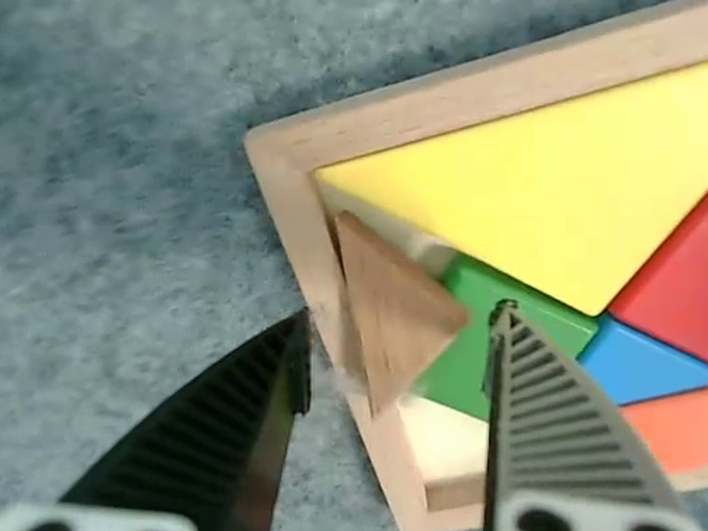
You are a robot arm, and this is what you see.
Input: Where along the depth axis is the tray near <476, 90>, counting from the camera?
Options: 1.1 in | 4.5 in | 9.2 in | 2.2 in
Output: 4.5 in
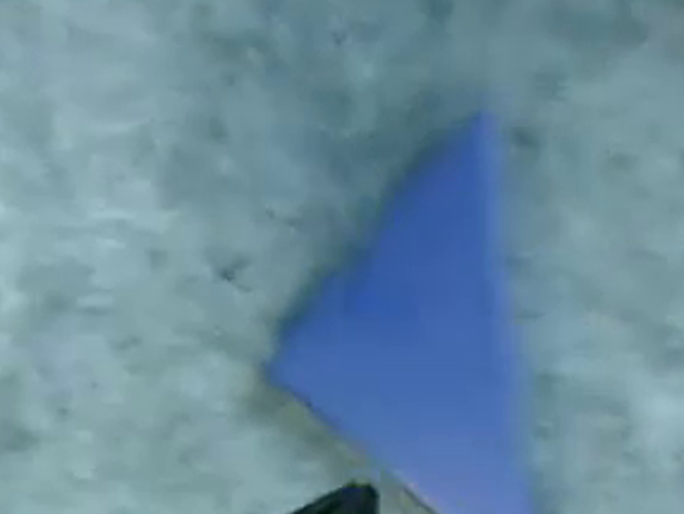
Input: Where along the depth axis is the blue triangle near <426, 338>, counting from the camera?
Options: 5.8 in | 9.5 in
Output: 5.8 in
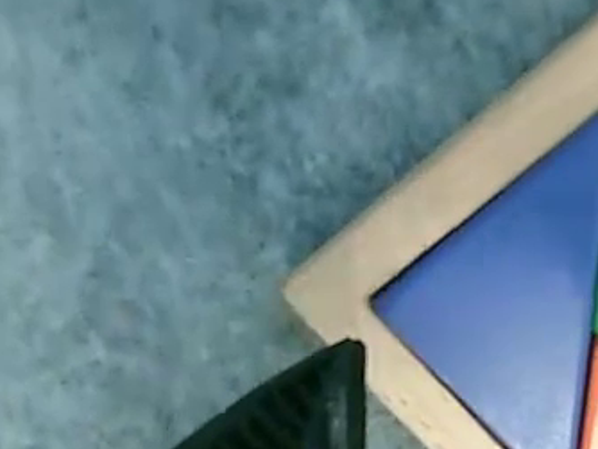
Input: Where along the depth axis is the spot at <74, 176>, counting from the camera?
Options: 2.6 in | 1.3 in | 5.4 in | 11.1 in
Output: 5.4 in
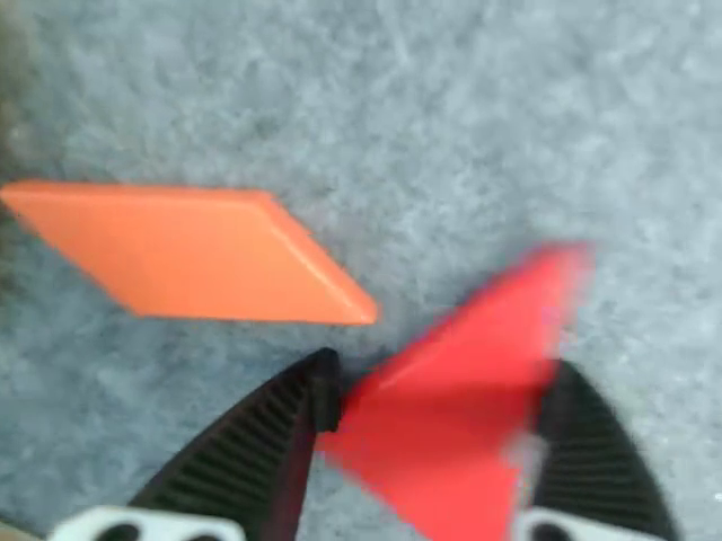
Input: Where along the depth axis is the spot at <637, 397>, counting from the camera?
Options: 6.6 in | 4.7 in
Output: 4.7 in
